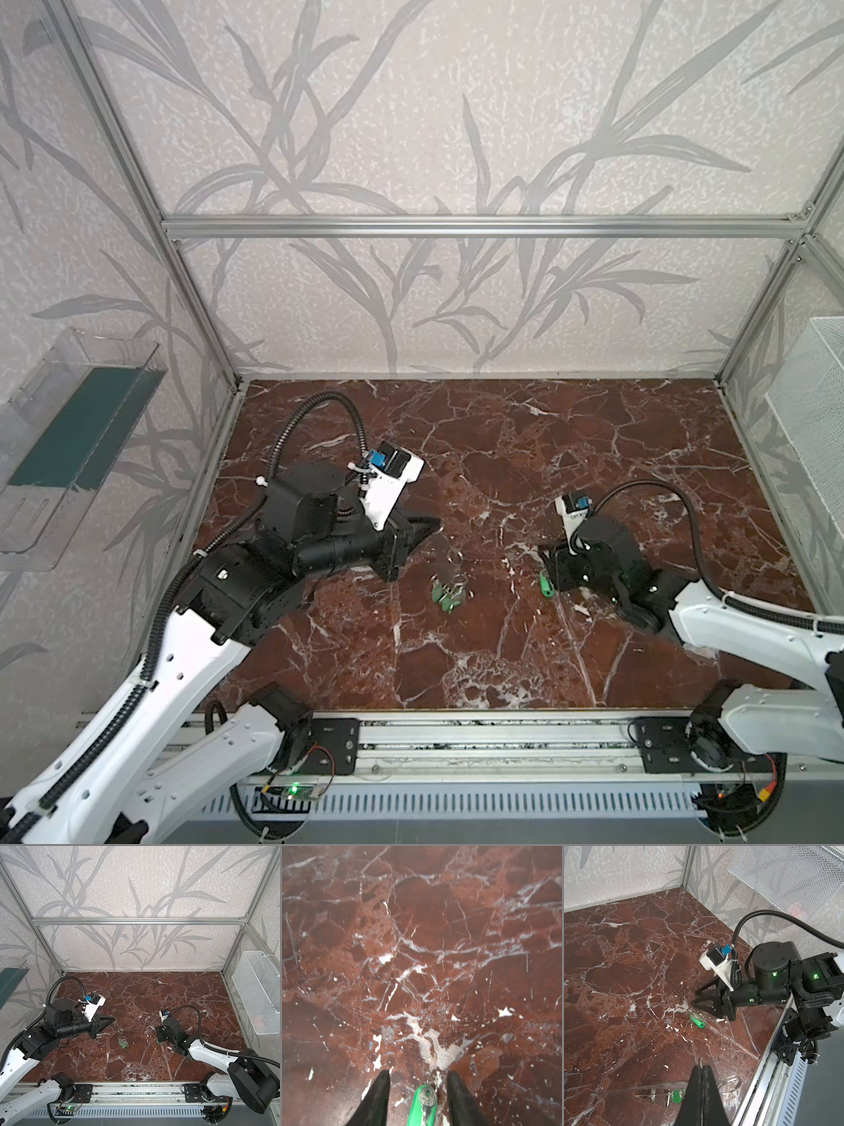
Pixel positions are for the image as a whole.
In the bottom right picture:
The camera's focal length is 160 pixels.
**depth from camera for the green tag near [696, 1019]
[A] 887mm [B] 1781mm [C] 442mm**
[C] 442mm

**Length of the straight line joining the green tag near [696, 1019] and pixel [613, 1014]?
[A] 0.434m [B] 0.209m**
[B] 0.209m

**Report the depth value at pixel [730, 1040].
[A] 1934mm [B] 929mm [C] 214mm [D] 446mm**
[D] 446mm

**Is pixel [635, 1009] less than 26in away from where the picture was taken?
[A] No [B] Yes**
[B] Yes

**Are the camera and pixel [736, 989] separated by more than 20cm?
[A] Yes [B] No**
[A] Yes

